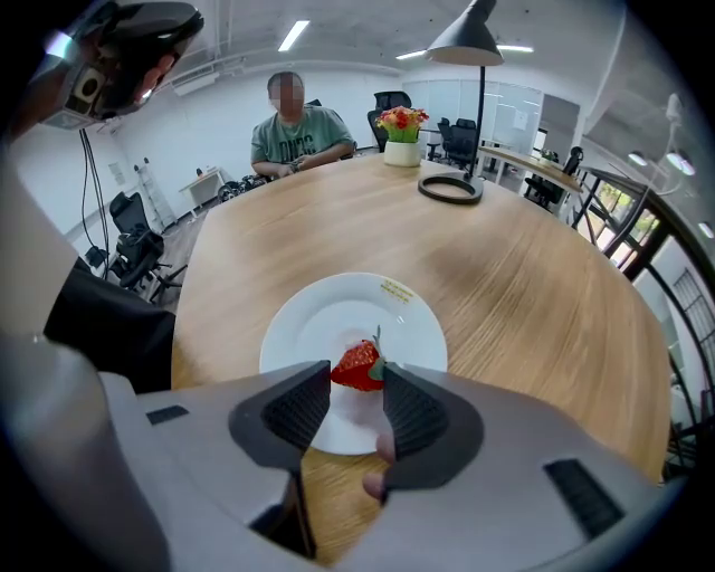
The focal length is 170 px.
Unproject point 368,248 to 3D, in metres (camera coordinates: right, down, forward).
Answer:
(0.012, -0.043, 0.216)

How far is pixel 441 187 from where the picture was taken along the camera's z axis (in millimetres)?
347

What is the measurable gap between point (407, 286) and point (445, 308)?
44 mm

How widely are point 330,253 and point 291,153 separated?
1.01 m

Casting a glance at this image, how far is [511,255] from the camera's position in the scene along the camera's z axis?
0.618ft

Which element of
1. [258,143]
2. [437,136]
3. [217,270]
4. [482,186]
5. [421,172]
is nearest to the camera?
[217,270]

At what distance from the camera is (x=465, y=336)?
13.0cm

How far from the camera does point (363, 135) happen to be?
14.081 feet

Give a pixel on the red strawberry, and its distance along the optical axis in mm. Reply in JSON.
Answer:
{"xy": [358, 364], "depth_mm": 107}

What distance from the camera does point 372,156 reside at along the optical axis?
61.4cm

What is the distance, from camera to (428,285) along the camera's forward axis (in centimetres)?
17.0

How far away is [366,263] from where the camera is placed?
0.653 feet

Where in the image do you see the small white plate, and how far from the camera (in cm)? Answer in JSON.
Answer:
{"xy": [324, 317], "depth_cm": 15.3}

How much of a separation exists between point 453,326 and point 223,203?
707mm

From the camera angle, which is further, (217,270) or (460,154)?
(460,154)

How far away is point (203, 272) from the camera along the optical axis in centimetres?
22.5

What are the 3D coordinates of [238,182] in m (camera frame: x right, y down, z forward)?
(-2.825, -2.318, 3.105)

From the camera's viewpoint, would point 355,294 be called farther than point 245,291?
No

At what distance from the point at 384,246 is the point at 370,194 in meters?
0.18
